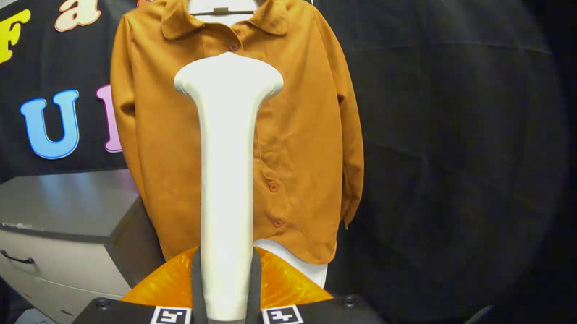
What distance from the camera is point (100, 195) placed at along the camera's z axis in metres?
0.32

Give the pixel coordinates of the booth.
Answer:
(448, 116)

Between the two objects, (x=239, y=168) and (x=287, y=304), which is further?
(x=239, y=168)

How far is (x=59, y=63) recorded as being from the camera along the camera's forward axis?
53.7 cm

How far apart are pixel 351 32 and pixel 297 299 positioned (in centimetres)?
105.1

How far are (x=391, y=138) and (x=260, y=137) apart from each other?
564 millimetres

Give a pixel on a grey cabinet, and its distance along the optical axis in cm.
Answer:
[64,224], 21.1 cm

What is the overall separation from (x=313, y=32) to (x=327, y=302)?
475 mm

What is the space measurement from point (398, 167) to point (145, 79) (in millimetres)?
778

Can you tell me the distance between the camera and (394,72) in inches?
27.68

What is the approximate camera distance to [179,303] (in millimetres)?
72

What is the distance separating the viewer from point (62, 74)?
0.56 meters

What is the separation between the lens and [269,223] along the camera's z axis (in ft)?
1.38

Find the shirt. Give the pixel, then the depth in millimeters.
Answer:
(299,122), 412 millimeters

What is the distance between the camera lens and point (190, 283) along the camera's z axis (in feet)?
0.29

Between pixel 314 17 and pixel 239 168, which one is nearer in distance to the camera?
pixel 239 168

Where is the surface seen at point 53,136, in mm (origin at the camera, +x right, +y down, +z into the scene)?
(-935, -105, 604)

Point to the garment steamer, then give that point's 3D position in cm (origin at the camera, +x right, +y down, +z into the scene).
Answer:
(226, 165), at (-3.4, 0.3, 12.8)

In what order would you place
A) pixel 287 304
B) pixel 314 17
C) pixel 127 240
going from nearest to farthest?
1. pixel 287 304
2. pixel 127 240
3. pixel 314 17

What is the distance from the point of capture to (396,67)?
0.69 metres

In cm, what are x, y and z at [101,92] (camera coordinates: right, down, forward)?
(-71.6, -31.2, 67.8)
